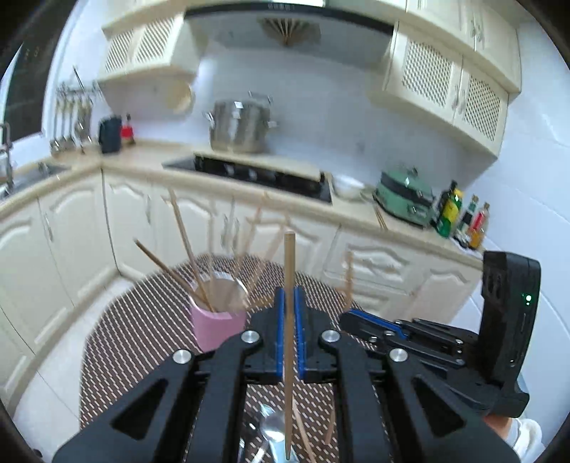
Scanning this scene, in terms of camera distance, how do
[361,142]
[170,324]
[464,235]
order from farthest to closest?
[361,142], [464,235], [170,324]

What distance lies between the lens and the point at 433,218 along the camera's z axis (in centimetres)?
94.9

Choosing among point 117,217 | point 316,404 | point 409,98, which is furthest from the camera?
point 117,217

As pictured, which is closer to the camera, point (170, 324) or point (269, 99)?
point (170, 324)

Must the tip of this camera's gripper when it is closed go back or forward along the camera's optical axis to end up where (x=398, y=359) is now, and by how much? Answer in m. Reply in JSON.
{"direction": "back", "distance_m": 0.068}

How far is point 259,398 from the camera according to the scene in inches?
9.78

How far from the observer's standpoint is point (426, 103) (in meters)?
0.701

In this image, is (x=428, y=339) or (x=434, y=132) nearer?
(x=428, y=339)

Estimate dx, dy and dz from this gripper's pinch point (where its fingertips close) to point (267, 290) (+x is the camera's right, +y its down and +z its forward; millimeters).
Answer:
(-42, 77, 327)

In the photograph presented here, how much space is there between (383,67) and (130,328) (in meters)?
1.253

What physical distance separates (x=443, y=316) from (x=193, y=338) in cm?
118.2

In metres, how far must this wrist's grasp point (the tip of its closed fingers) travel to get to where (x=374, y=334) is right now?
0.078

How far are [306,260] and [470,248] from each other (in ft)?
2.743

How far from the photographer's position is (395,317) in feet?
3.065

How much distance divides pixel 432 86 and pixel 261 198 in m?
0.943

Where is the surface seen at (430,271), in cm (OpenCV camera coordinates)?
(61.9, 14.5, 79.5)

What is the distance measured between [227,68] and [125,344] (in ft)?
4.708

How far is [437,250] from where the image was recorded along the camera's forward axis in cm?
74.8

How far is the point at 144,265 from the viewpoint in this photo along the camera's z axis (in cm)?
104.2

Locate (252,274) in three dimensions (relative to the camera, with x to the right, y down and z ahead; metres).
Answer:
(-0.079, 0.083, 0.496)

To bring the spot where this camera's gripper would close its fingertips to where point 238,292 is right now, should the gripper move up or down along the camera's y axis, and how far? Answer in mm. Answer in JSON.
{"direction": "down", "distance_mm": 41}

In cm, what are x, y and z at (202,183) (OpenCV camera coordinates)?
(-32.1, -20.7, 77.3)

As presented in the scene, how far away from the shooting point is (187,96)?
3.589 feet

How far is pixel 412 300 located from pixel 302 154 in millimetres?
979

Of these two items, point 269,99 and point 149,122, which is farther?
point 149,122

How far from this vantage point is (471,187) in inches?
42.38

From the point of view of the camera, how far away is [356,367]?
6.3 centimetres
